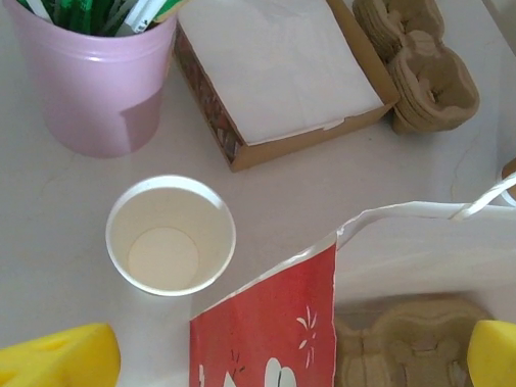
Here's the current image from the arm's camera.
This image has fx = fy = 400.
With col = int(2 * x / width), which index would the pink cup at [98, 84] get, column 0 or column 1?
1) column 1
2) column 0
=> 2
After flipping this image so left swaps with right, is the paper cup at [171, 230] on the right or left?
1) left
2) right
=> 2
Splitting the photo into two halves along a vertical line through the gripper, is the pink cup at [98, 84] found in the left or right part?
1) right
2) left
=> 2
